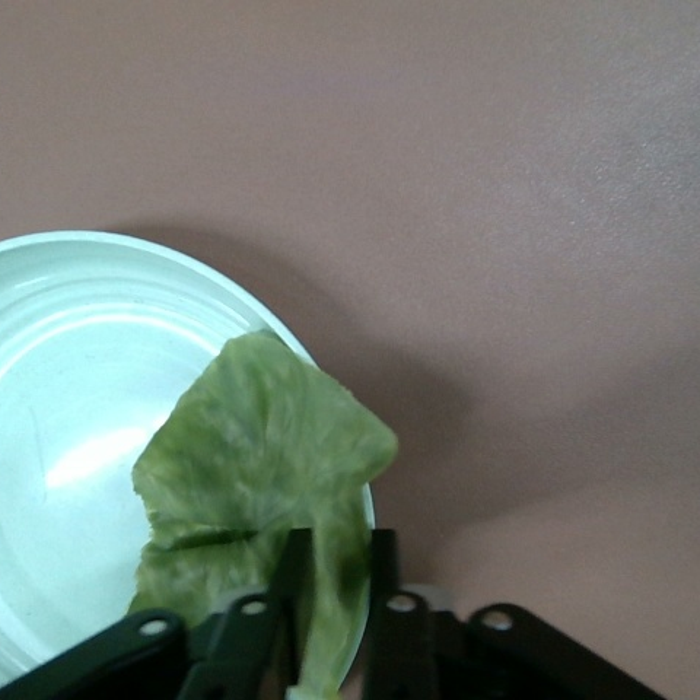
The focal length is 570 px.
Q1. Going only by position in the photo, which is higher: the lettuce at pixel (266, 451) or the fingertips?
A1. The lettuce at pixel (266, 451)

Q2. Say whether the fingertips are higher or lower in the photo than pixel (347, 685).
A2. Higher

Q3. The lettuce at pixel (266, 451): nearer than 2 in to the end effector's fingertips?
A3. Yes

